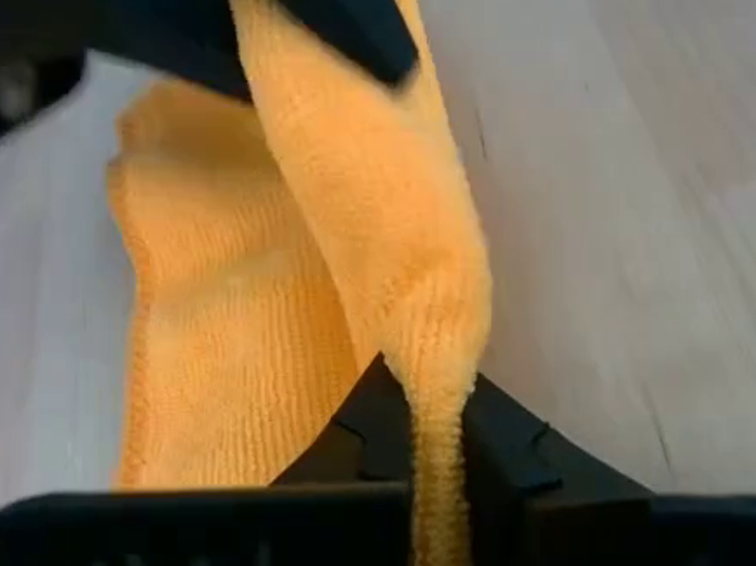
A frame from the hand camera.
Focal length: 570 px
How far off are the gripper fingertips from the orange towel at x=438, y=403 in millimeters?
Answer:
26
